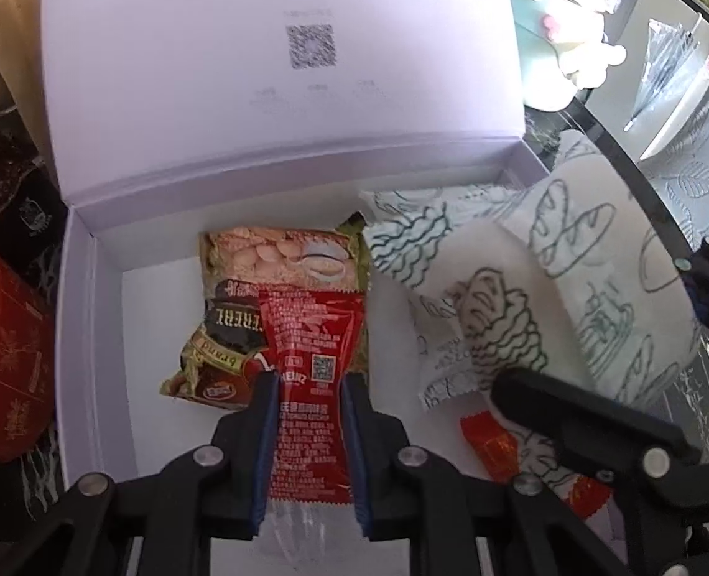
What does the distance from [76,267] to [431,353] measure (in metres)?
0.146

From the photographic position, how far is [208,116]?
0.128 m

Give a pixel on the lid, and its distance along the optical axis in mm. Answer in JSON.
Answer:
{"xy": [273, 25], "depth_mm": 121}

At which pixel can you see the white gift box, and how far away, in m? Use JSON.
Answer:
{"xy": [93, 317], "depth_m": 0.124}

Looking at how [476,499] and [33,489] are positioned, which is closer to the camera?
[476,499]

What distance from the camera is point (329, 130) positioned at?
0.148m

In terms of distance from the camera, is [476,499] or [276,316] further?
[276,316]

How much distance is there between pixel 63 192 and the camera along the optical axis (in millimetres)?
116

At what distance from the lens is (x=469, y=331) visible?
98 millimetres

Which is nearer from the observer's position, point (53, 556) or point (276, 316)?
point (53, 556)

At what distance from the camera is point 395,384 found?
6.42 inches

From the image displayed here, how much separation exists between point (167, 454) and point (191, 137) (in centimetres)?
12.9

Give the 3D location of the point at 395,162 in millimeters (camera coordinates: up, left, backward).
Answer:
(57, -20, -169)

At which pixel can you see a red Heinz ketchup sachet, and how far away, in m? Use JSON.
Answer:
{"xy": [311, 361], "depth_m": 0.122}

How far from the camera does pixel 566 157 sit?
0.083 m

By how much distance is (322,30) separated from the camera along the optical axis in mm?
128

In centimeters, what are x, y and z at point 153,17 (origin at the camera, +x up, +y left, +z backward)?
(10.4, 7.3, -10.4)

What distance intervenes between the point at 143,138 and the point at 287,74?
0.062m

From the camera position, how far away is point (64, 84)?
100mm

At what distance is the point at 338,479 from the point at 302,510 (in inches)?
1.46
